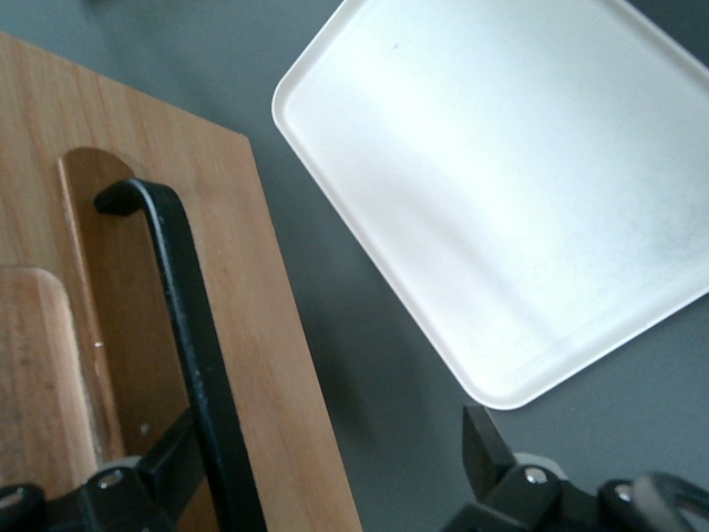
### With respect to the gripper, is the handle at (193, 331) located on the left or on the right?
left

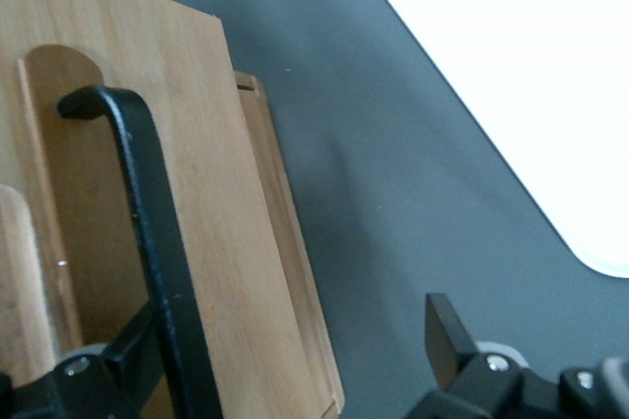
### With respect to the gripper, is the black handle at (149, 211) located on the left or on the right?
left

